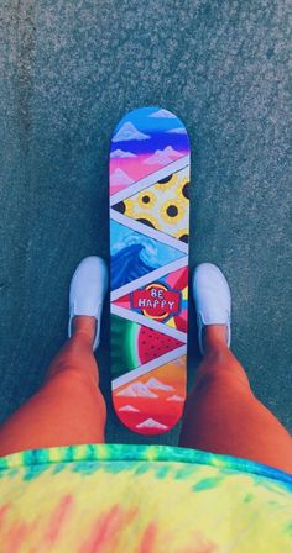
Input: How far is the white sneaker @ (88, 291) from where the picture was taken? [meters] Leave out the unit.
Output: 2.07
Input: What's the depth to the skateboard @ (149, 268)? [meters] Leave out the unit.
Output: 2.06
Input: Give me the range from the camera to the spot at (82, 403). [meters] Leave out the unit.
Output: 1.77
Input: what depth is the spot at (118, 22) at
[meters] Leave out the unit.
Output: 2.00
Input: From the camera, how far is the spot at (281, 256)? [meters] Leave out the unit.
Output: 2.08
